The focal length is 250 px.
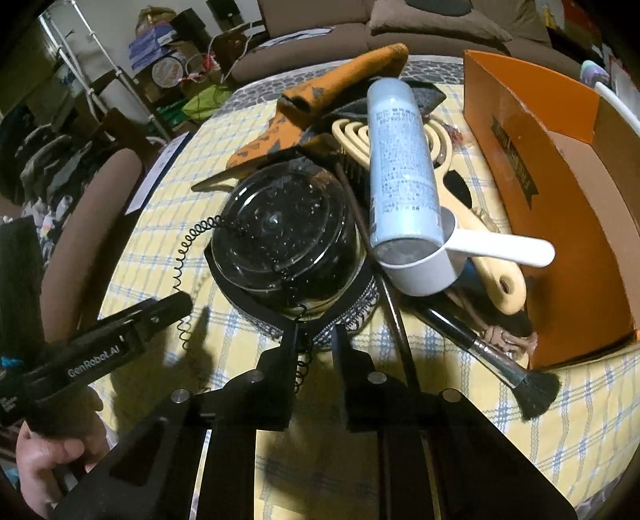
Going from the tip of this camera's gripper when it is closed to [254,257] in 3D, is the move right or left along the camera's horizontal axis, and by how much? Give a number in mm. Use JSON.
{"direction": "left", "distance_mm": 32}

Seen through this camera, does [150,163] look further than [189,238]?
Yes

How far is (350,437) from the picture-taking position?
11.7cm

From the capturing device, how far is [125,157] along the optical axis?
0.608m

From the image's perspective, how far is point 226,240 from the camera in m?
0.132

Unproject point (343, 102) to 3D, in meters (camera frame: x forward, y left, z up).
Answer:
(0.175, -0.024, 0.139)

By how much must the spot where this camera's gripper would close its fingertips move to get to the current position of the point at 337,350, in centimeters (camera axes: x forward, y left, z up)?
(-3.1, -0.9, 0.1)

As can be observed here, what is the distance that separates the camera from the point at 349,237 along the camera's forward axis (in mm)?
121

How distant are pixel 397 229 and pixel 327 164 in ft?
0.277

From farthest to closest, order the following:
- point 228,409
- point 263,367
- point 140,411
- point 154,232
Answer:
point 154,232 → point 140,411 → point 263,367 → point 228,409

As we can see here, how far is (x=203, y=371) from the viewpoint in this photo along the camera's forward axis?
164 millimetres

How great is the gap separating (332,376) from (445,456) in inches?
3.84

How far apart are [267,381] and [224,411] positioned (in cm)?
2.0

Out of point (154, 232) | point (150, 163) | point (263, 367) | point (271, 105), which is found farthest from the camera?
point (150, 163)

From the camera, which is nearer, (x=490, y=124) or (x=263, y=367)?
(x=263, y=367)

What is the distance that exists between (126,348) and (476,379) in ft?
0.644

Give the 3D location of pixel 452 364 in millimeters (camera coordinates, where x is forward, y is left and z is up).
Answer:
(122, -82, -58)

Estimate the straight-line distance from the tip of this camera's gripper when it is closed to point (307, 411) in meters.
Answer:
0.053

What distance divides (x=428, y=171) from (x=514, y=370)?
124 millimetres

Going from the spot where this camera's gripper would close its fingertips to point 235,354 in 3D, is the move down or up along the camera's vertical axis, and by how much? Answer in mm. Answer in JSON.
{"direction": "down", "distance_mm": 28}

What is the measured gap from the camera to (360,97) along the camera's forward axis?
176mm

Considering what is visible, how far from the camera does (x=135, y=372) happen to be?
0.180 m

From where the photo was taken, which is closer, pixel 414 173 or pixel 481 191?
pixel 414 173

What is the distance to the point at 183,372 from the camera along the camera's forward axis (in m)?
0.168

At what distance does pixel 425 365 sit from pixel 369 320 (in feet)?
0.149

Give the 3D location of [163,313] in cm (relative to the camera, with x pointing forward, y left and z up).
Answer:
(12.9, 9.3, -2.9)

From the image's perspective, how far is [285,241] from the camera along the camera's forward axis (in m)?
0.121
